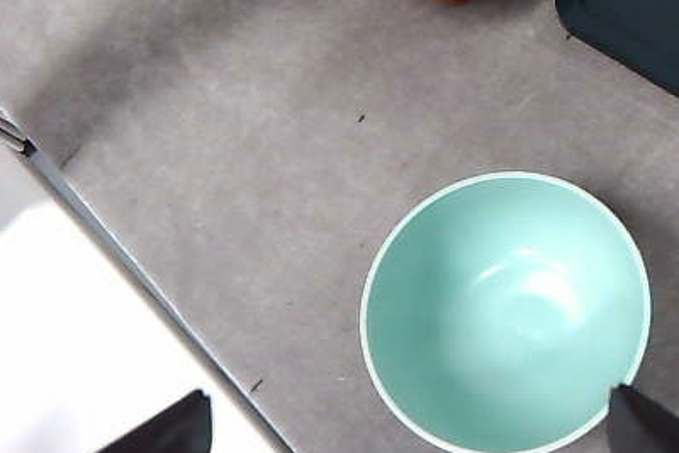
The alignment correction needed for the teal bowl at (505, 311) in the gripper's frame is 4.5 cm to the right and 9.6 cm down.
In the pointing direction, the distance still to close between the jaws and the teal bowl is 22.0 cm.
